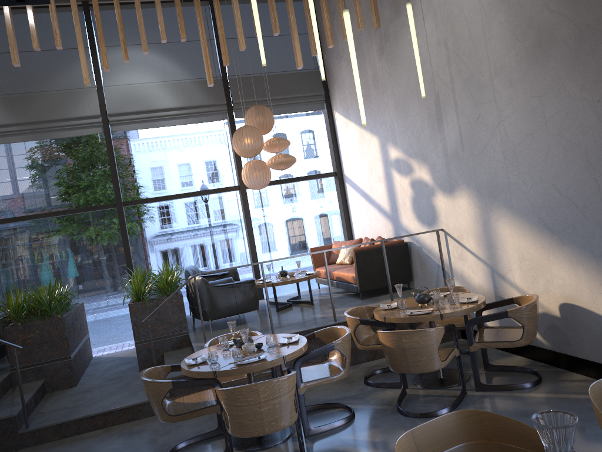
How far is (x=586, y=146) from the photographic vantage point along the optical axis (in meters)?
4.27

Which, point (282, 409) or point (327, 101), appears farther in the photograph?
point (327, 101)

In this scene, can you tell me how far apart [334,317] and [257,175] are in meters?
2.86

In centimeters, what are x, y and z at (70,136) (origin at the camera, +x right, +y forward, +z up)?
(-372, 841, 145)

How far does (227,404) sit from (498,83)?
3.94 meters

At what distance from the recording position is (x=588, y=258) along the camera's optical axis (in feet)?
14.5

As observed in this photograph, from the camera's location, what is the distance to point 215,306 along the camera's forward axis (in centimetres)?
674

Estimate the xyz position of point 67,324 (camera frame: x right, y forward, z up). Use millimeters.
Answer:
(-3007, 6727, -1271)

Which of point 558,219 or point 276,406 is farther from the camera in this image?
point 558,219

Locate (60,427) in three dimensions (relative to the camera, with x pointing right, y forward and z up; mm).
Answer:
(-2434, 5271, -2036)

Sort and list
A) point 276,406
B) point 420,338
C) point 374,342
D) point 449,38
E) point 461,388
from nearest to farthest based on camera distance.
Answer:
point 276,406 < point 420,338 < point 461,388 < point 374,342 < point 449,38

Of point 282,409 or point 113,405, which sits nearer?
point 282,409

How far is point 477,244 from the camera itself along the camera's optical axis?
5.93m

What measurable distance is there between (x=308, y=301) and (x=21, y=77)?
18.8 ft

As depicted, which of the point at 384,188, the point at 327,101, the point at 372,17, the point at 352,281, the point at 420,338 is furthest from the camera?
the point at 327,101

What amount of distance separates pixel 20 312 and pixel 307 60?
6.23m

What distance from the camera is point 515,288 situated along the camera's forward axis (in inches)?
213

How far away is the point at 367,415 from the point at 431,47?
4.21 meters

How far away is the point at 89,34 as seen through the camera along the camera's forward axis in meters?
8.50

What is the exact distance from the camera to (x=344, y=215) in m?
9.58

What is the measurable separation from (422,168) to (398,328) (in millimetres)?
2097

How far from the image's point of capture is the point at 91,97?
848 centimetres

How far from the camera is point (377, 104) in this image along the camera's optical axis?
778 centimetres
